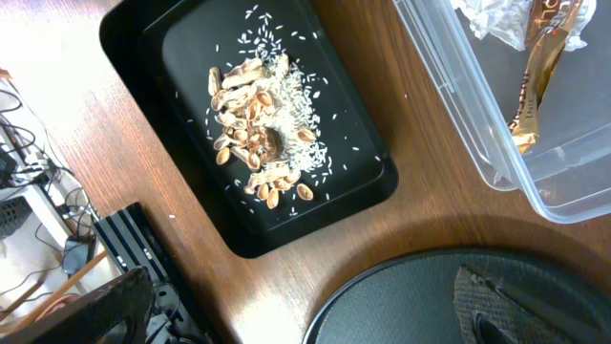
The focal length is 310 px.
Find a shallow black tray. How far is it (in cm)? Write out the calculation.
Position in the image: (162, 34)
Endpoints: (166, 147), (336, 56)
Apparent span = √((336 − 166)² + (147 − 56)²) = 193 px
Actual span ≈ 19.0 cm
Distance from the camera = focal length × actual span / apparent span = 310 × 19.0 / 193 = 30.5 cm
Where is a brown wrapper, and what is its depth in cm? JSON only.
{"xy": [544, 52], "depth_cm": 23.6}
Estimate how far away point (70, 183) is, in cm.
141.6
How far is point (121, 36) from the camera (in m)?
0.303
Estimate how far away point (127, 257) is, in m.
0.368
